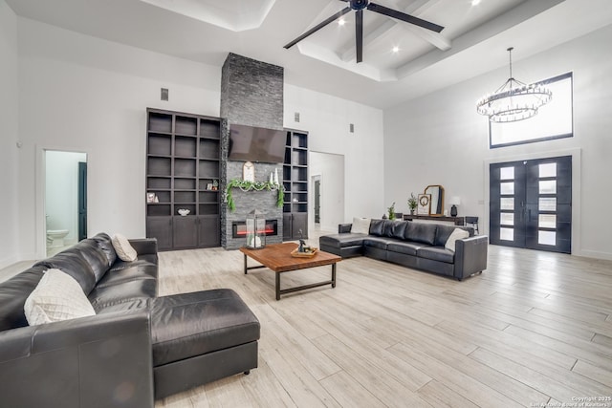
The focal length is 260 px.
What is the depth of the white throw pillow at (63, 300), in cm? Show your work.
Edge pixels: (24, 312), (95, 312)
Real span ≈ 37.1 cm
Apparent span = 95 − 24 = 71 px
Depth = focal length × real span ÷ apparent span = 260 × 37.1 ÷ 71 = 135.9 cm
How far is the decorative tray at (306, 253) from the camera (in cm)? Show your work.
Edge pixels: (290, 252), (317, 252)
Real span ≈ 38.2 cm
Apparent span = 317 − 290 = 27 px
Depth = focal length × real span ÷ apparent span = 260 × 38.2 ÷ 27 = 367.9 cm
